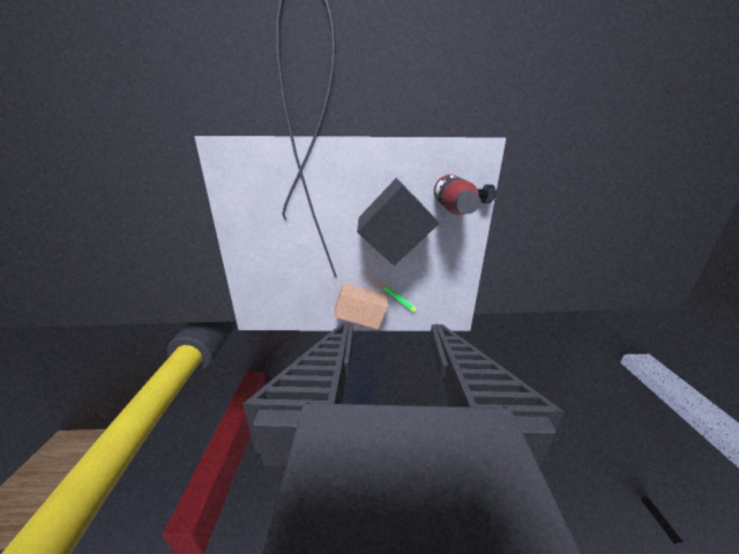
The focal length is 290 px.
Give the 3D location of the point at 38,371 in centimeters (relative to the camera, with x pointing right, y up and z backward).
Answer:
(-204.9, -58.3, -181.6)

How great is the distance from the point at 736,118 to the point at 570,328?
1.502 m

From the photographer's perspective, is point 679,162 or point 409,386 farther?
point 409,386

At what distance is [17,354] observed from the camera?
1.761 m

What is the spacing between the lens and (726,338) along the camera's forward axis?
1745 millimetres

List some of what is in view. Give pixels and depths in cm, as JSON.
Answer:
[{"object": "box", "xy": [395, 222], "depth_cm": 41.7}, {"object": "pencil", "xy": [397, 297], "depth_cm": 56.4}, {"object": "bolt", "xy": [487, 194], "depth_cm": 46.2}, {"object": "bottle", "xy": [456, 195], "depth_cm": 39.9}]

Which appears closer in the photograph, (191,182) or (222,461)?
(191,182)

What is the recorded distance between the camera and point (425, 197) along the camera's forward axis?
492 millimetres

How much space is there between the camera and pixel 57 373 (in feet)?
5.989

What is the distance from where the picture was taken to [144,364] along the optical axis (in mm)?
1798

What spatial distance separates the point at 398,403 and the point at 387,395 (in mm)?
109

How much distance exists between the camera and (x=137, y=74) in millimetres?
416

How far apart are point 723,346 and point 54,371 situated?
4090mm

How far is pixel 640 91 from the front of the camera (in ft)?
1.407

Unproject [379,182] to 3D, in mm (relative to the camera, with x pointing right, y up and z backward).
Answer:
(16, 154, -481)

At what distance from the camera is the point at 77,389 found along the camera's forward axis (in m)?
1.885

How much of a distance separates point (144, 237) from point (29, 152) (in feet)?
0.631

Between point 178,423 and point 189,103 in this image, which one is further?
point 178,423
